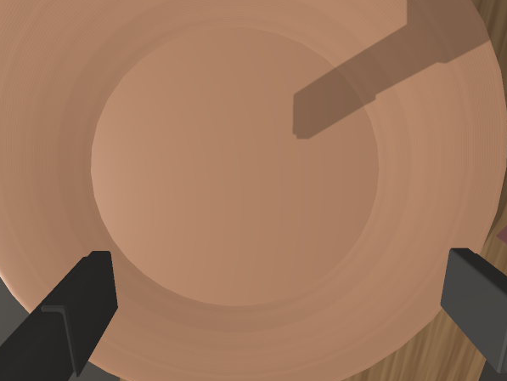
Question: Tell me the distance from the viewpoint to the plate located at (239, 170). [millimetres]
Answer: ~184 mm

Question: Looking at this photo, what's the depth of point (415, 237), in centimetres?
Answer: ~19.0 cm

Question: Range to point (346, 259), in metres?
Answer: ~0.200 m

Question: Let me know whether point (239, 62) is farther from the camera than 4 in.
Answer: yes

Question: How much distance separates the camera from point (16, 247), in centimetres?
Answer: ~18.1 cm

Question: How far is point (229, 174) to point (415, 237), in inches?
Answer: ~4.0 in

